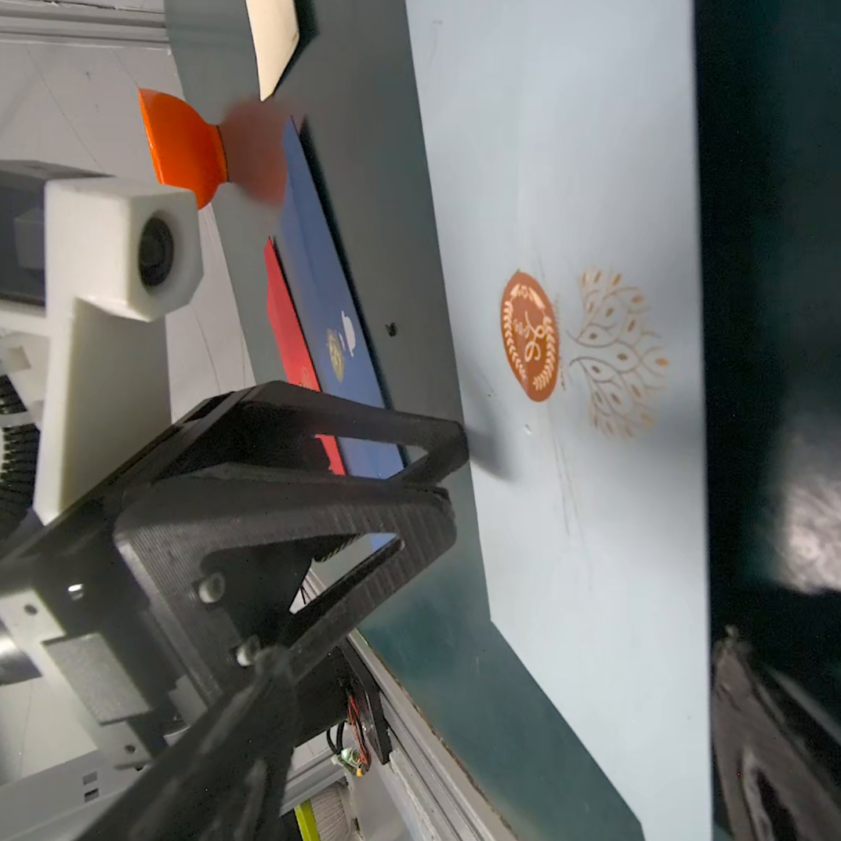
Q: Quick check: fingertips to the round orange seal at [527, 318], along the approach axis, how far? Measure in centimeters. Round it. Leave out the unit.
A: 7
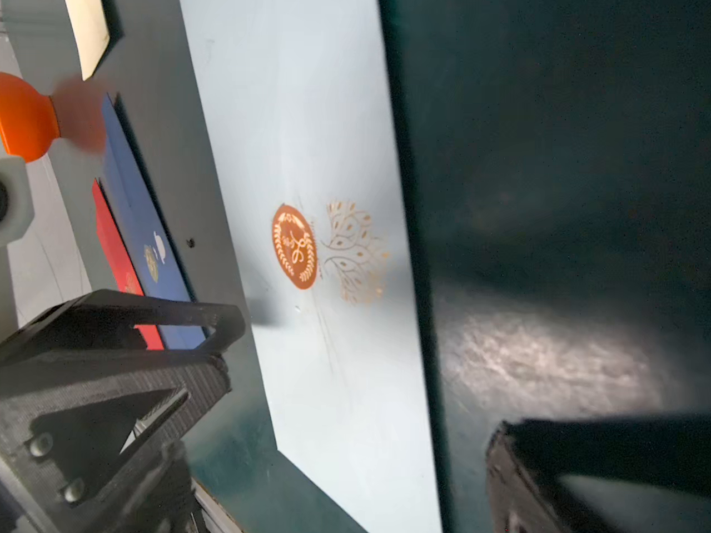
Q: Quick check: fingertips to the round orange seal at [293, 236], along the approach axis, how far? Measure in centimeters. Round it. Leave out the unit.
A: 7
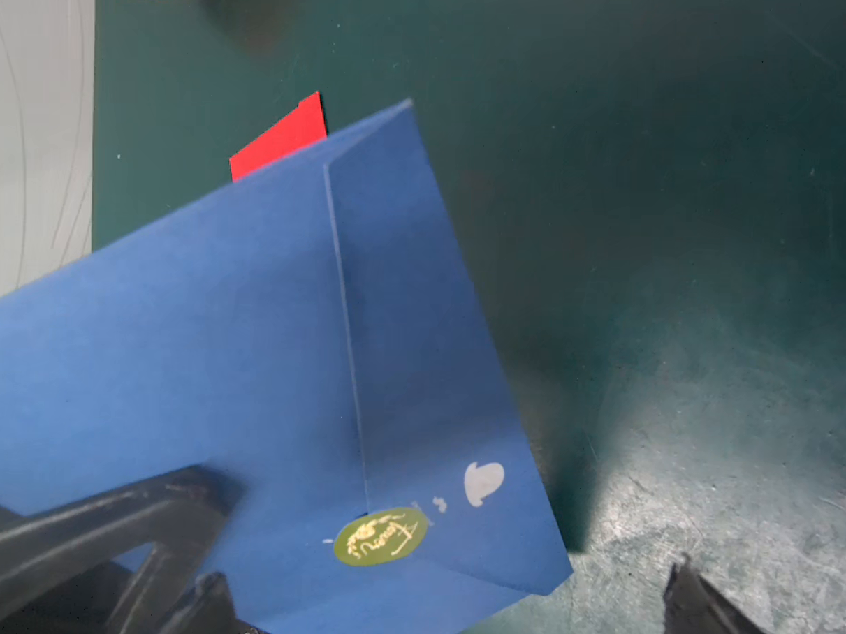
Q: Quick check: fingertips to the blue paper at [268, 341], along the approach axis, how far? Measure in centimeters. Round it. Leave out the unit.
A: 2
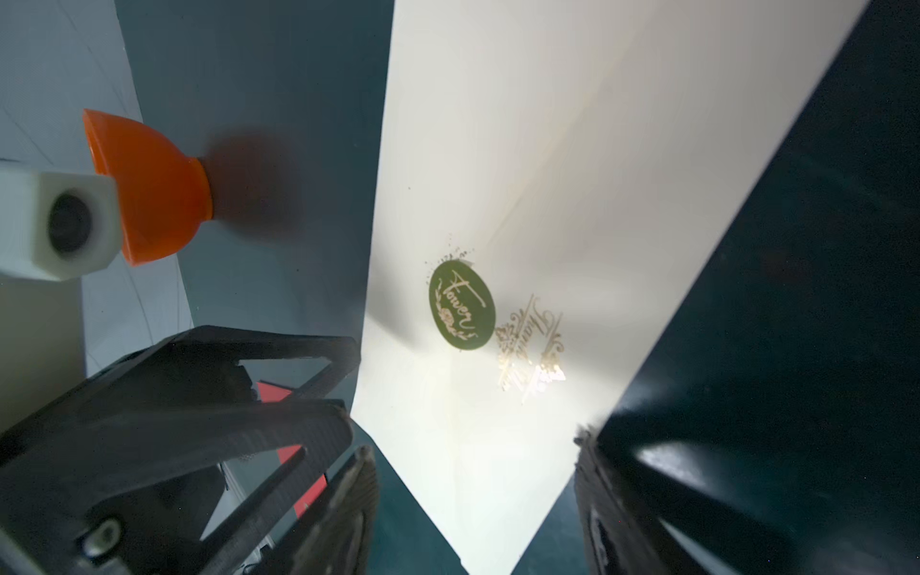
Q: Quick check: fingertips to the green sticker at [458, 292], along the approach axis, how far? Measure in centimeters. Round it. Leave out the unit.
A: 4
